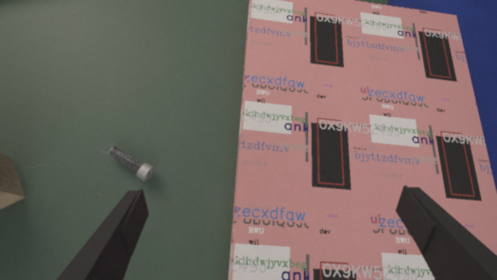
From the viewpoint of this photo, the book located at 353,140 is 6.9 in away.
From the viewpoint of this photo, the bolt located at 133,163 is 6.5 in away.
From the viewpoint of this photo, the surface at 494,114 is 8.6 in away.
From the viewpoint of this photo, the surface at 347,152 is 6.8 in away.
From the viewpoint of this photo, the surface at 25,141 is 6.6 in away.
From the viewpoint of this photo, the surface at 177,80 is 7.6 in away.
